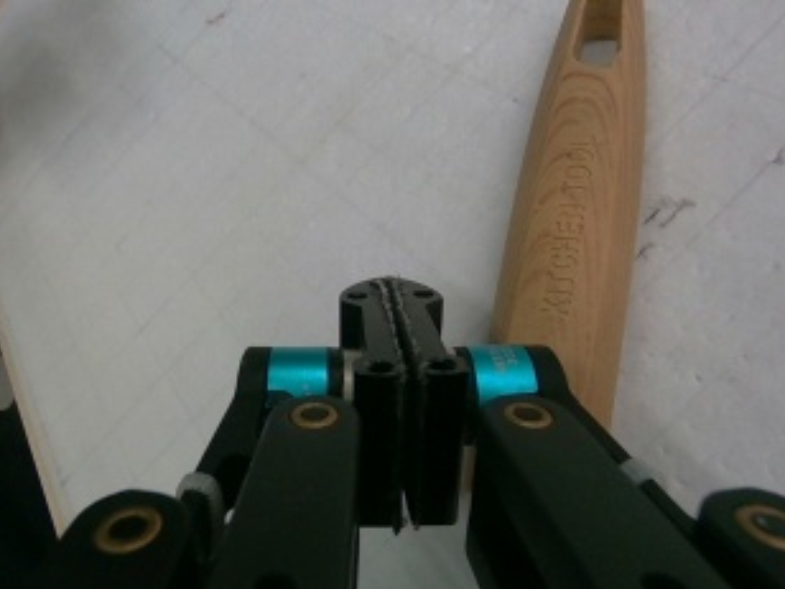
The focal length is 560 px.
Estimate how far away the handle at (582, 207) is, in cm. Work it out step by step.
Actual span: about 2.2 cm
Edges: (517, 198), (638, 216)
Span in pixels = sqrt((638 - 517)^2 + (216 - 198)^2) = 122 px
Depth = focal length * actual span / span in pixels = 560 * 2.2 / 122 = 10.1 cm
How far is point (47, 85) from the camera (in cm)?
28.1
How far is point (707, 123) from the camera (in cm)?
11.5
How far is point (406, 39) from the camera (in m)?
0.168
